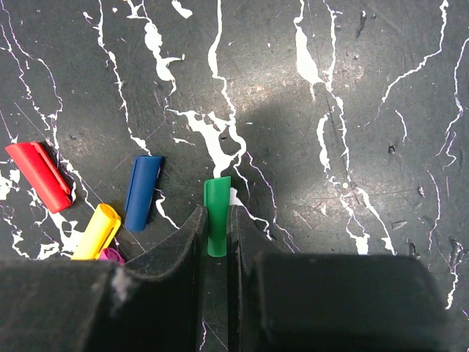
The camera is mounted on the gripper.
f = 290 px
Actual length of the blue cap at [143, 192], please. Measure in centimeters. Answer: About 4.1 centimeters
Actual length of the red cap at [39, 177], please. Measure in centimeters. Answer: About 4.1 centimeters
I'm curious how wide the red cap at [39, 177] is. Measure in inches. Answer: About 0.6 inches
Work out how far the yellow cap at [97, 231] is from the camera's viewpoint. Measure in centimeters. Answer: About 15.2 centimeters
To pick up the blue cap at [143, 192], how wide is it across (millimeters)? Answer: About 12 millimeters
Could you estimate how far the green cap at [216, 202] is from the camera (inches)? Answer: About 5.6 inches
